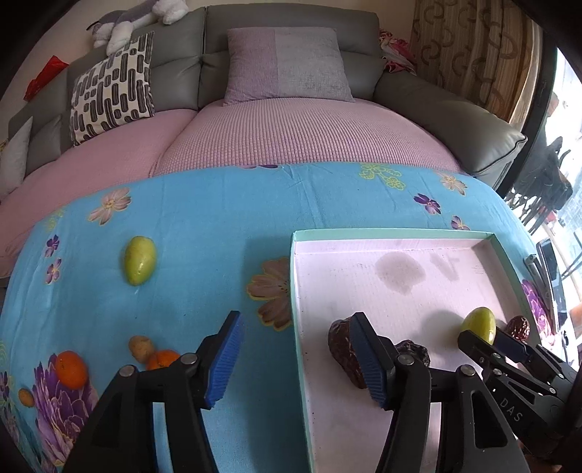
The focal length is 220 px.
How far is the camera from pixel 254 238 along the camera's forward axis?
22.6 centimetres

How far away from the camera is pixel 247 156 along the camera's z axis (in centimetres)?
34.6

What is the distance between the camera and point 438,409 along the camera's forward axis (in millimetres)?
126

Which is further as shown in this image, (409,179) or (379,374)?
(409,179)

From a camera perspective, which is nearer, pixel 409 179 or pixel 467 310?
pixel 467 310

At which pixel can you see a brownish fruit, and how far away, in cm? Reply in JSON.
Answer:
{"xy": [140, 346], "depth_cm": 13.4}

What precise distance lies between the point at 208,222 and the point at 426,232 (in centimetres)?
24.0

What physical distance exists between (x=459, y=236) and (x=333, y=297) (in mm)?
180

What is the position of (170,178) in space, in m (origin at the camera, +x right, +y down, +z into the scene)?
(-0.184, -0.116, 0.280)

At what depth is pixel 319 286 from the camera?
0.193 m

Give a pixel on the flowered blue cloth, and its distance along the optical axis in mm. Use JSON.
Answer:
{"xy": [200, 226], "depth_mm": 232}

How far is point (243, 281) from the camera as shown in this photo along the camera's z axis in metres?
0.197

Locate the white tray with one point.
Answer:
(295,291)

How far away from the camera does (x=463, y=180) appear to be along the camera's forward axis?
1.159ft

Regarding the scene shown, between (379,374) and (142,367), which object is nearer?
(379,374)

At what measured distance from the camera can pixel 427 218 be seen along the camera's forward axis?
0.867 ft

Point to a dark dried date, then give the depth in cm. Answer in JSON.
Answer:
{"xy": [340, 342], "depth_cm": 13.8}

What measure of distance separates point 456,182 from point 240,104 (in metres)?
0.565

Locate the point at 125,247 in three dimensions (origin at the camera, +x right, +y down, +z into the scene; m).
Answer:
(-0.200, -0.011, 0.208)

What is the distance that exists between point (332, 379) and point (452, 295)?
0.156 m

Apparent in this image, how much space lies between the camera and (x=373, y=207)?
0.265 metres
